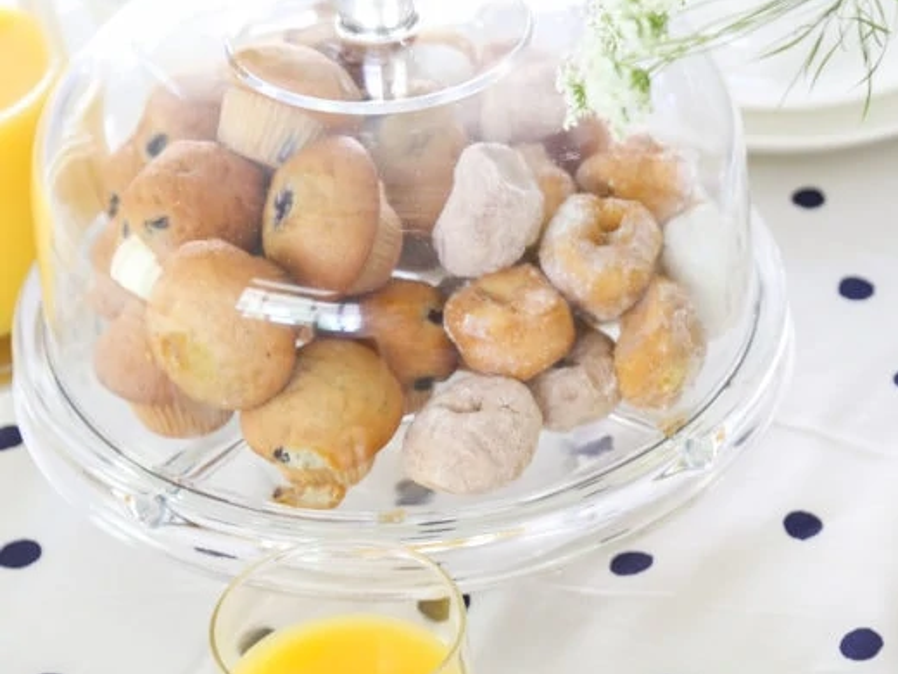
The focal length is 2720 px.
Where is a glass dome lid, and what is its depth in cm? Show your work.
Pixel: (384, 261)
Opposite edges: (40, 225), (783, 305)
Size in pixels = sqrt((783 - 40)**2 + (305 - 225)**2) = 747 px
Physical size ~ 26.0 cm
Depth = focal length * physical size / size in pixels = 2720 * 26.0 / 747 = 94.7 cm
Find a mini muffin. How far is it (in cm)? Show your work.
Pixel: (327, 420)
Opposite edges: (280, 500), (370, 349)
Size in pixels = sqrt((370 - 280)**2 + (500 - 349)**2) = 176 px
Physical size ~ 5.9 cm
Depth = focal length * physical size / size in pixels = 2720 * 5.9 / 176 = 91.2 cm
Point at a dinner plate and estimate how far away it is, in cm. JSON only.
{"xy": [836, 92], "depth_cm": 115.6}
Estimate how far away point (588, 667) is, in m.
0.945
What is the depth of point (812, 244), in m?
1.120
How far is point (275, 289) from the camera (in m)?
0.921
